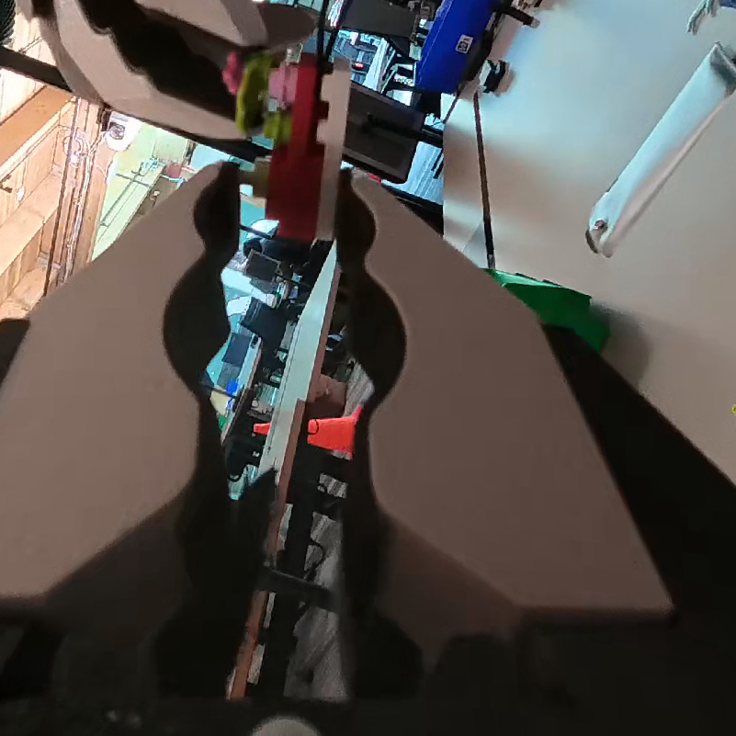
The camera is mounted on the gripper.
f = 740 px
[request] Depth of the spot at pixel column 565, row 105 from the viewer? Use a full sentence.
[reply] The range from the camera to the spot at pixel column 565, row 105 is 1.036 metres.
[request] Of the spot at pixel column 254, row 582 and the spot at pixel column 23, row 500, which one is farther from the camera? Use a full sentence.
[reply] Of the spot at pixel column 23, row 500 and the spot at pixel column 254, row 582, the one with the larger depth is the spot at pixel column 254, row 582.
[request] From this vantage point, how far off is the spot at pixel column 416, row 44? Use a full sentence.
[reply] The camera is separated from the spot at pixel column 416, row 44 by 2.924 metres.
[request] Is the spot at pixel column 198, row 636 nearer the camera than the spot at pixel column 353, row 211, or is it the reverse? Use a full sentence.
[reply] In the depth comparison of the spot at pixel column 198, row 636 and the spot at pixel column 353, row 211, the closer one is the spot at pixel column 353, row 211.
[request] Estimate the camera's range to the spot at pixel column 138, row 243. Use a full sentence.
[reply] In this image, the depth of the spot at pixel column 138, row 243 is roughly 0.104 metres.
